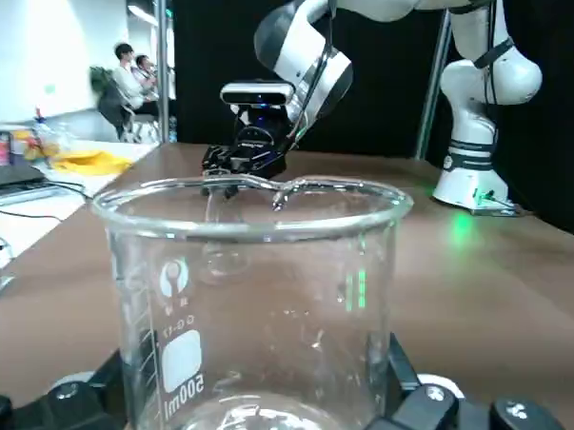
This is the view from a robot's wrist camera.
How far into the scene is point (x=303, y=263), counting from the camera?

12.6 centimetres

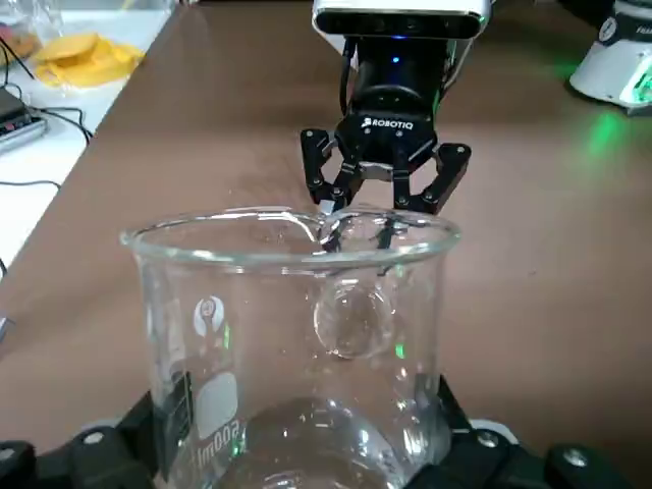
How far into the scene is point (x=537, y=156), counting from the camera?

66.0 centimetres

